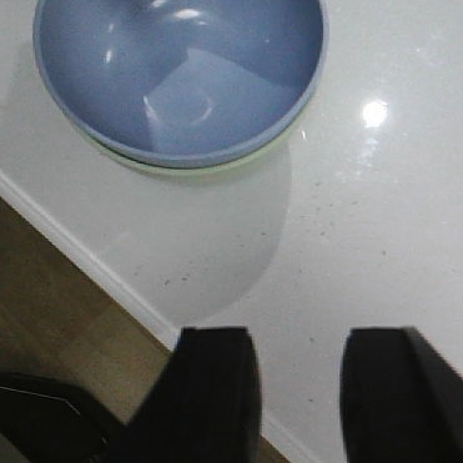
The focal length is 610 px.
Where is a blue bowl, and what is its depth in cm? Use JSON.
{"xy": [182, 66], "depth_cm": 35.4}
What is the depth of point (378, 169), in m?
0.353
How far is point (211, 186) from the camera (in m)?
0.344
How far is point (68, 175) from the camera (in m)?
0.343
